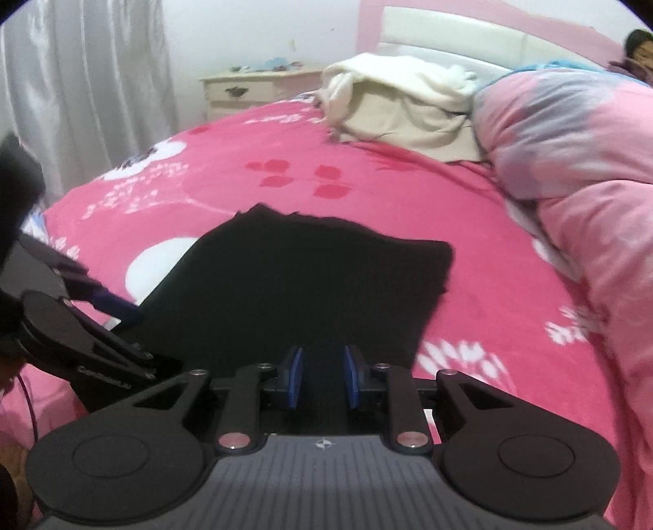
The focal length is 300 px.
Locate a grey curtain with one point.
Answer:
(82,81)

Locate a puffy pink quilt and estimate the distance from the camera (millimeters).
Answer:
(571, 163), 237 millimeters

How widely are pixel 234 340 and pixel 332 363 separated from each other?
2.98 inches

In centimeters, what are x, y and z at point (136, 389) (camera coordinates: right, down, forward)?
(-9.9, 5.7, 13.1)

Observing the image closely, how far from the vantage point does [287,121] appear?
0.660 m

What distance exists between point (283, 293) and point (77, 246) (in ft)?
1.051

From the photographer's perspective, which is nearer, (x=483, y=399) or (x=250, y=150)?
(x=483, y=399)

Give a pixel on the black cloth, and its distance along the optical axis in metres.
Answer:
(306, 277), 0.259 metres

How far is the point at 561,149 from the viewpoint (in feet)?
0.810

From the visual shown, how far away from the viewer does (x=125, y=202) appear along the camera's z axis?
1.280 ft

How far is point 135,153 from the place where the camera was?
3.811ft

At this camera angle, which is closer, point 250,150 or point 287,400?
point 287,400

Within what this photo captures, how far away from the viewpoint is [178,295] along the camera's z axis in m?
0.252

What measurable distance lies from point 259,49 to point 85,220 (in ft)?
4.859

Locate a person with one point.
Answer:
(636, 45)

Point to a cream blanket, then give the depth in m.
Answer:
(400,101), 0.560 m

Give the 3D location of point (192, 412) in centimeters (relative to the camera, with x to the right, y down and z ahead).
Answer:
(-3.4, 3.3, 6.7)

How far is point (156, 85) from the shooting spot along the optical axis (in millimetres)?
1109

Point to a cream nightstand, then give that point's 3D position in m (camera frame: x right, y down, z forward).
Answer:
[252,88], at (-0.328, -0.865, 1.144)

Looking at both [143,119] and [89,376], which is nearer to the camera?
[89,376]

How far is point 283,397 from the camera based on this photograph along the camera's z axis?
0.087 meters

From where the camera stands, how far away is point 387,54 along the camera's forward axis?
3.480 ft

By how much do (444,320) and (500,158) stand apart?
293 millimetres
